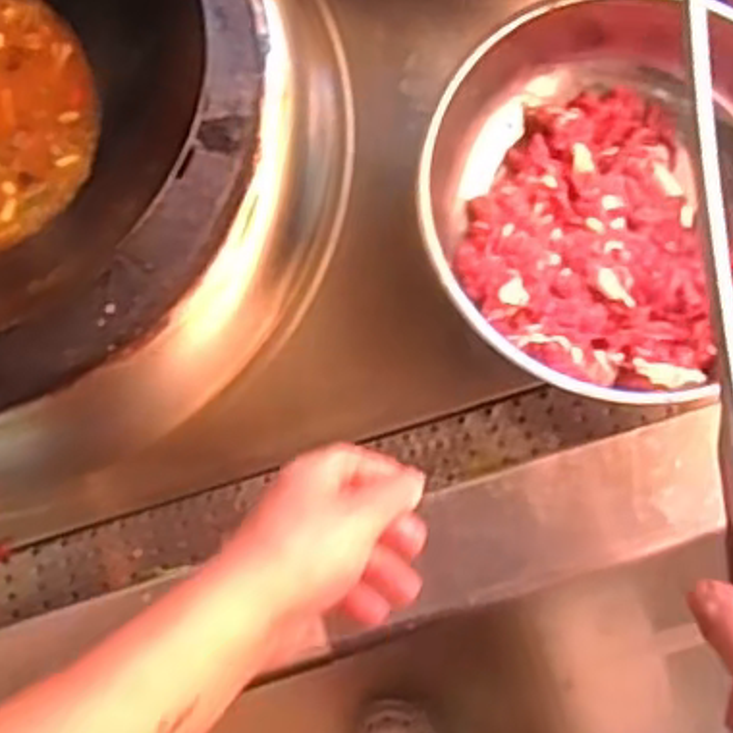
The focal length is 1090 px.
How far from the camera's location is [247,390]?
76.5 cm

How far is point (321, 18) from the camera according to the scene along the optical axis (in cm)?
80.2

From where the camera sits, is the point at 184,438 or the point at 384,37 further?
the point at 384,37

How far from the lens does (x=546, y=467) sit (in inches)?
27.52

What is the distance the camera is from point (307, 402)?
769mm

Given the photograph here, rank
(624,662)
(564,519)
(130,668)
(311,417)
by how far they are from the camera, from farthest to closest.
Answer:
(624,662) > (311,417) > (564,519) > (130,668)

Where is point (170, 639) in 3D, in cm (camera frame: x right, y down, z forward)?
(-8.3, 11.5, 47.0)

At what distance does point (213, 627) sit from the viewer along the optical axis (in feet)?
1.58

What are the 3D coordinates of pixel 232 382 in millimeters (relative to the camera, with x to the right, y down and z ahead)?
(-94, 11, 763)

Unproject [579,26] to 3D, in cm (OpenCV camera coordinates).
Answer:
(16.1, -25.8, 80.8)

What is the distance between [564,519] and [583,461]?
3.9cm

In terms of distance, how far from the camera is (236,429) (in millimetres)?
760

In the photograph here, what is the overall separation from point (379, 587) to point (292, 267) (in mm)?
259

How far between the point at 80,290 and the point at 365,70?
0.944 ft

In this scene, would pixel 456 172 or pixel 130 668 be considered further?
pixel 456 172

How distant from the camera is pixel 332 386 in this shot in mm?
772

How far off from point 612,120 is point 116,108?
349mm

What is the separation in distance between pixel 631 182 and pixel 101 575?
45.7cm

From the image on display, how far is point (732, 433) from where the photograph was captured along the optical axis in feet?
1.67

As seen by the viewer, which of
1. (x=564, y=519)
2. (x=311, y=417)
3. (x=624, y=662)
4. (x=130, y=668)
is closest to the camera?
(x=130, y=668)

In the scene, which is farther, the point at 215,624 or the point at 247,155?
the point at 247,155

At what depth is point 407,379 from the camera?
2.534 ft

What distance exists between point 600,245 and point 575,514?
7.13 inches
